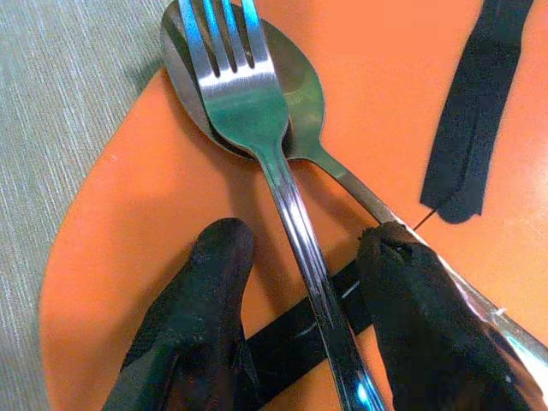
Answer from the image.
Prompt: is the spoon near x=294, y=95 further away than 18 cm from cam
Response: no

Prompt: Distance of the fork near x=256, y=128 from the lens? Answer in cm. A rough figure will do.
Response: Approximately 10 cm.

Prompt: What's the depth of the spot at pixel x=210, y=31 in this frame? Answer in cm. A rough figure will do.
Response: About 11 cm from the camera.

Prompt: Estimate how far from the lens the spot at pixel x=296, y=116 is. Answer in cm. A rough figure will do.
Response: 10 cm.

